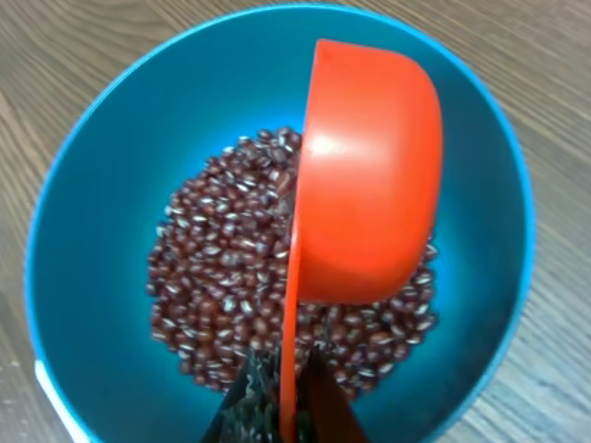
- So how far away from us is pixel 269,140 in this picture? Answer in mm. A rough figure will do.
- approx. 220 mm
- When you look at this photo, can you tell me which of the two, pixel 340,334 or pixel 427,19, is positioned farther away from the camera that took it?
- pixel 427,19
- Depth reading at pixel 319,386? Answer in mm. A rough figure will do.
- approx. 77 mm
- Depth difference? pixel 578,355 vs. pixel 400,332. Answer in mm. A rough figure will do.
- approx. 30 mm
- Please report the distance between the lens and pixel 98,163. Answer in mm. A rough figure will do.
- approx. 190 mm
